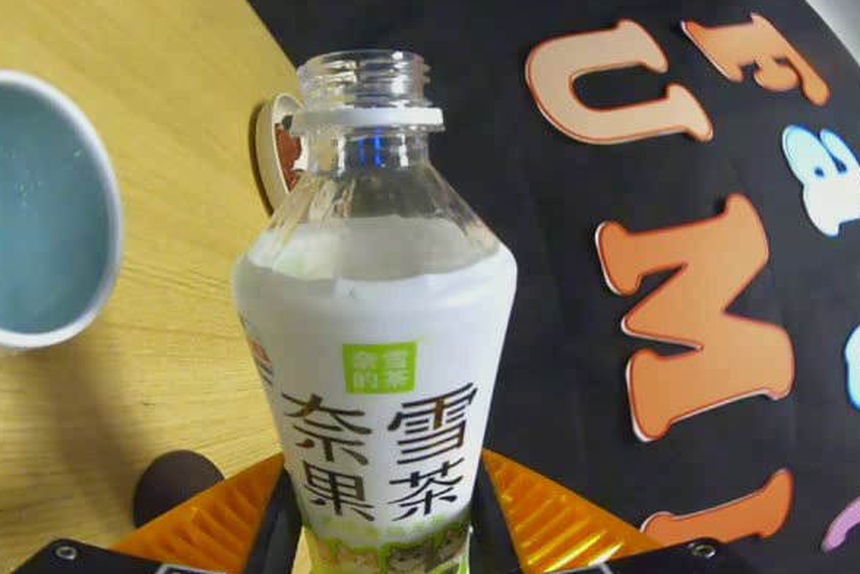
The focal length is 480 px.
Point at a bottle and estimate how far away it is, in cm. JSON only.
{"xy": [373, 274], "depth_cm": 7.9}
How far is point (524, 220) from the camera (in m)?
0.627
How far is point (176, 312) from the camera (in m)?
0.289
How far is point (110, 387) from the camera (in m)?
0.210
